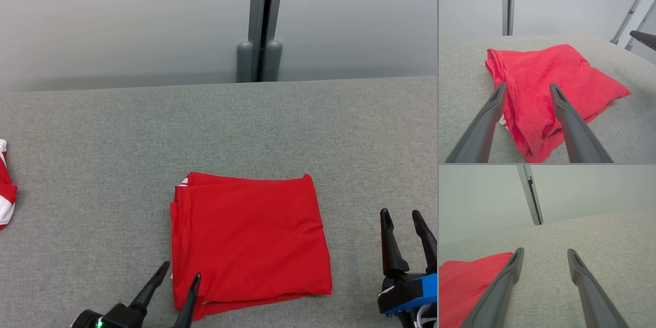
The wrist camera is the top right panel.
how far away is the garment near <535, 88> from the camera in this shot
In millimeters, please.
Around 168 mm.
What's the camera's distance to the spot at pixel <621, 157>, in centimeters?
About 16.5 cm from the camera.
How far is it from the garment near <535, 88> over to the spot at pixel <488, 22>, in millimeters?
I get 599 mm.
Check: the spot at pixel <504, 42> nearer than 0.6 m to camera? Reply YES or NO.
YES
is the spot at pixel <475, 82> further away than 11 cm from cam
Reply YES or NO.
YES
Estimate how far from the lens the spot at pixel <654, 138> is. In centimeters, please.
The spot at pixel <654, 138> sits about 20.7 cm away.
